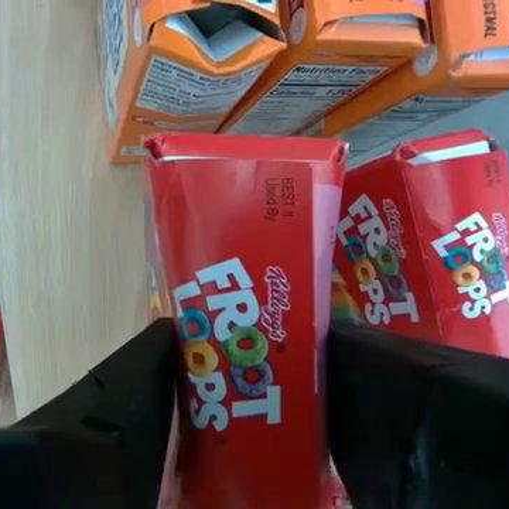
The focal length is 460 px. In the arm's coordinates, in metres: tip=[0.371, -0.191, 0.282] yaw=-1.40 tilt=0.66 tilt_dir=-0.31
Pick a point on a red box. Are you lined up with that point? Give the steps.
Red box: pixel (249, 296)
Going straight down, the gripper lands at: (235, 338)
Error right in the image ≈ -0.009 m, after correcting for the viewing angle (in raw pixels, the point is right of the landing spot)
Error up in the image ≈ 0.006 m
Image right, in the arm's axes = (cos(yaw), sin(yaw)) = (cos(-1.40), sin(-1.40)) = (0.170, -0.985)
Image up, in the arm's axes = (-sin(yaw), cos(yaw)) = (0.985, 0.170)
Move = error right × image right + error up × image up = -0.009 × (0.170, -0.985) + 0.006 × (0.985, 0.170) = (0.004, 0.010) m
Target = tip + move = (0.371, -0.191) + (0.004, 0.010) = (0.375, -0.181) m
Length of the move = √(0.004² + 0.010²) = 0.011 m
Lined up (within 0.02 m)? 0.011 < 0.02, so yes
